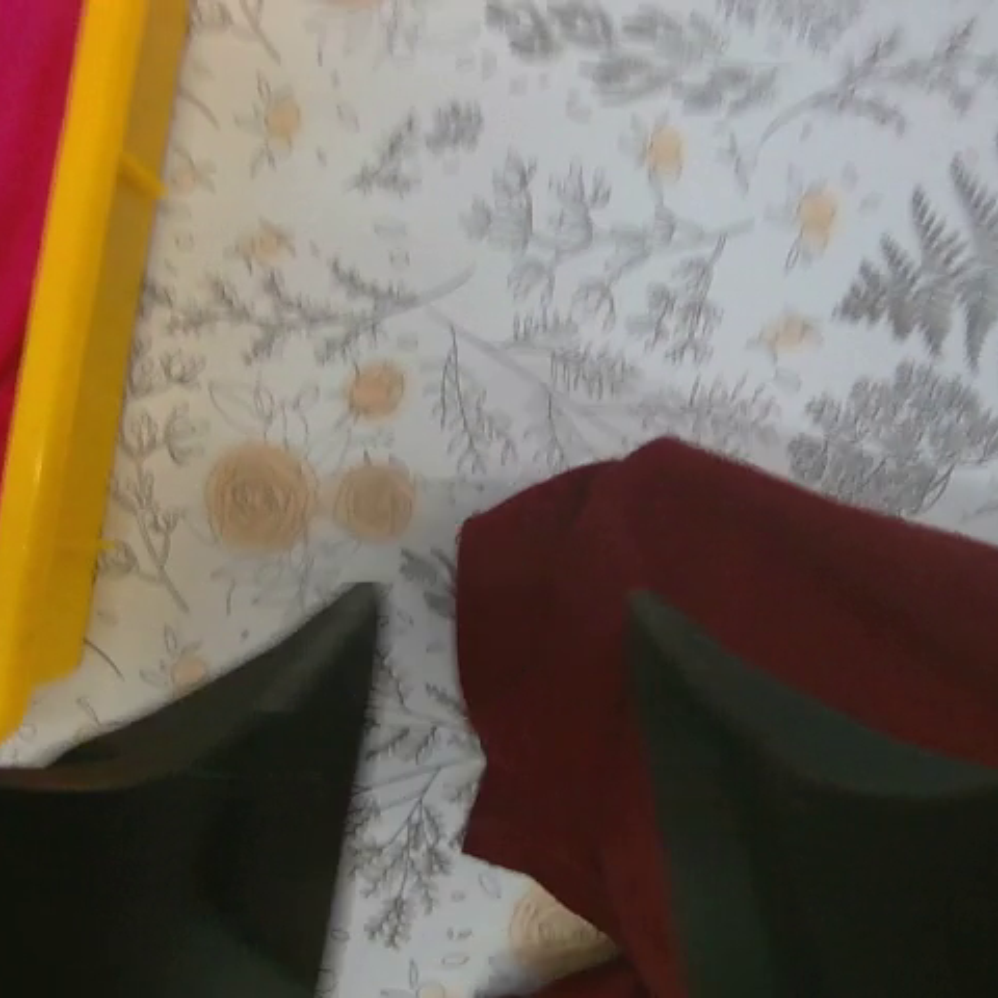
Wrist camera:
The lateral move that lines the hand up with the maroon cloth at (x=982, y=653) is 15.5 cm to the right.
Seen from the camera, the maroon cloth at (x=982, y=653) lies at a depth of 26.0 cm.
